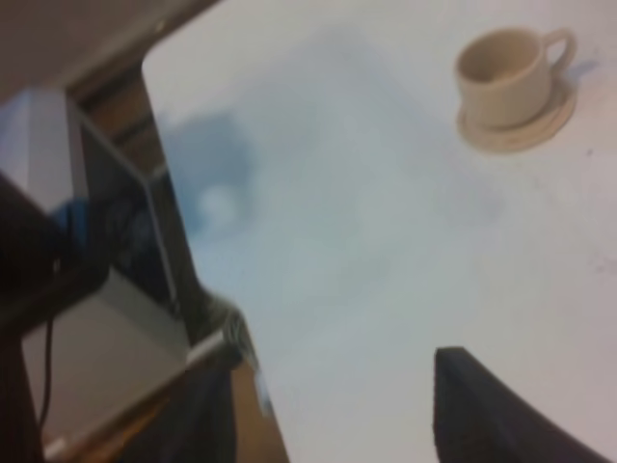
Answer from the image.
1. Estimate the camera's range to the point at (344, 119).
Around 0.457 m
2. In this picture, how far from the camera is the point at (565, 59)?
Around 0.369 m
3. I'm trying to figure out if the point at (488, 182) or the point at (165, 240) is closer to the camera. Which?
The point at (488, 182)
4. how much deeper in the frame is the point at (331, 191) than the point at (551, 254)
Around 0.101 m
